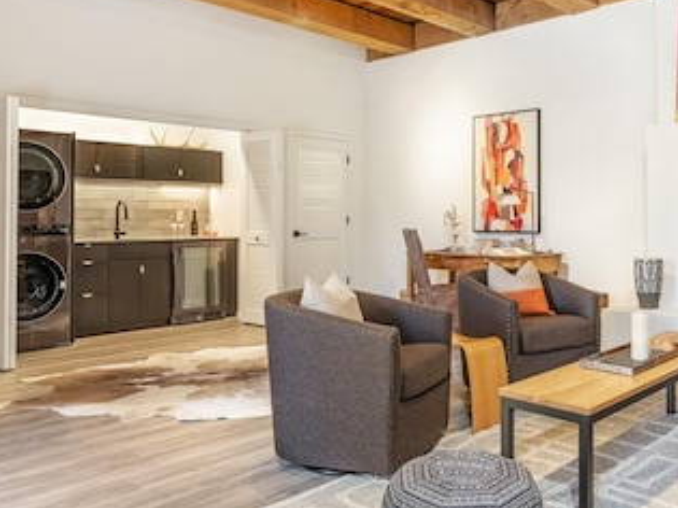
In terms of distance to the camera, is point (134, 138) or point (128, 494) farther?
point (134, 138)

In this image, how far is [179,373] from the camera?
5.03 m

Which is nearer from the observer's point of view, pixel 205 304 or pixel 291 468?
pixel 291 468

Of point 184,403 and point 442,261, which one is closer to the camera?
point 184,403

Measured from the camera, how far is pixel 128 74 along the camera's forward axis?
6.17 metres

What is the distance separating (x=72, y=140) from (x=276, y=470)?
416 cm

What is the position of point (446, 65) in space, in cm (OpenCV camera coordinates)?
(114, -198, 668)

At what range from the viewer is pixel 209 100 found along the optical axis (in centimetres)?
663

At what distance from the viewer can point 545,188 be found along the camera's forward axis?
19.0 ft

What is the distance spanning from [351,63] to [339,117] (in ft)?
2.21

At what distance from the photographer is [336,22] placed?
21.3 ft

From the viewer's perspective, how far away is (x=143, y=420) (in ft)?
12.9

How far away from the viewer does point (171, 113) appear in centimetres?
640

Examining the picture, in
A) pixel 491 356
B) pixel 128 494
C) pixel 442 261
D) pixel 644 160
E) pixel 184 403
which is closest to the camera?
pixel 128 494

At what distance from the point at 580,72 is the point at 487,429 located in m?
3.56

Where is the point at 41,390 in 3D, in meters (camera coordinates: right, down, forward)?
(-1.83, 0.86, 4.74)

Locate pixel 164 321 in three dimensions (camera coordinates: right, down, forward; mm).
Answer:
(-1699, 677, 7255)

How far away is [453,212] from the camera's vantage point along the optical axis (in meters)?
6.54

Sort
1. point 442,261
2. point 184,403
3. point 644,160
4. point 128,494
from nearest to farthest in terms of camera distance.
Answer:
point 128,494, point 184,403, point 644,160, point 442,261

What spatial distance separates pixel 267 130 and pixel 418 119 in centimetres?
158

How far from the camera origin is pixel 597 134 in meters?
5.35

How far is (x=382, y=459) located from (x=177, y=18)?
500cm

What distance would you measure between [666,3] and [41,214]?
17.5 ft
